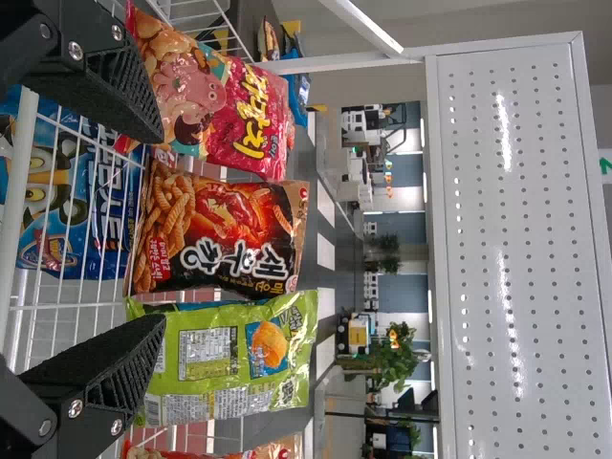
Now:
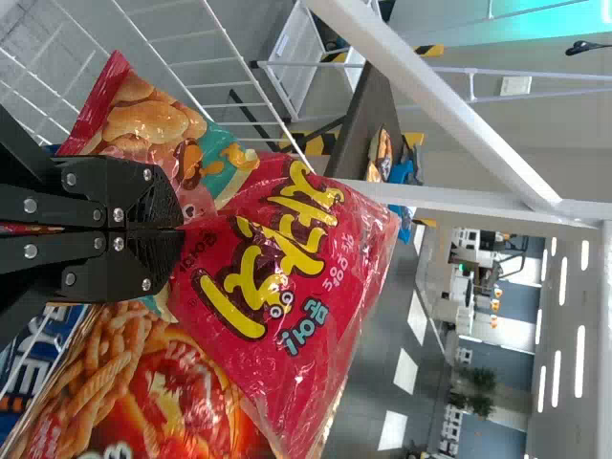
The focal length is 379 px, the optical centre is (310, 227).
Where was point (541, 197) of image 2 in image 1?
[392, 48]
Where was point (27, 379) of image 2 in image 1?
[112, 229]
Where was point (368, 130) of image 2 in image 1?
[253, 23]
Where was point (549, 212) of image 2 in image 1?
[398, 57]
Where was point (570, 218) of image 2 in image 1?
[409, 59]
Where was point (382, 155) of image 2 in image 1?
[271, 47]
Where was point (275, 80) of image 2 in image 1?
out of view
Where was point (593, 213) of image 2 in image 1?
[420, 53]
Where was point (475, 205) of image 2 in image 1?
[359, 61]
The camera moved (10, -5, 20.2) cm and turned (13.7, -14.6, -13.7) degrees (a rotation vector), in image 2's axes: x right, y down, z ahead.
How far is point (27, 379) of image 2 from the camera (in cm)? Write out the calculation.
In image 1: (112, 229)
Lens distortion: small
Corrected for the turn = (112, 229) rotated by (-13.7, 14.6, 13.7) degrees = (214, 284)
Parallax in x = 214 - 27 = 187 px
Pixels from centre = 214 - 310 = -96 px
Depth = (focal length × move right - pixels from centre × move ahead) / parallax = (379 × 10 - (-96) × 20.2) / 187 = (3790 - (-1939.2)) / 187 = 5729.2 / 187 = 30.6 cm
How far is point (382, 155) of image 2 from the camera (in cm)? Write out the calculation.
In image 1: (271, 47)
Lens distortion: small
Corrected for the turn = (271, 47) rotated by (-13.7, 14.6, 13.7) degrees = (398, 153)
Parallax in x = 398 - 382 = 16 px
Pixels from centre = 398 - 310 = 88 px
Depth = (focal length × move right - pixels from centre × move ahead) / parallax = (379 × 10 - 88 × 20.2) / 16 = (3790 - 1777.6) / 16 = 2012.4 / 16 = 125.8 cm
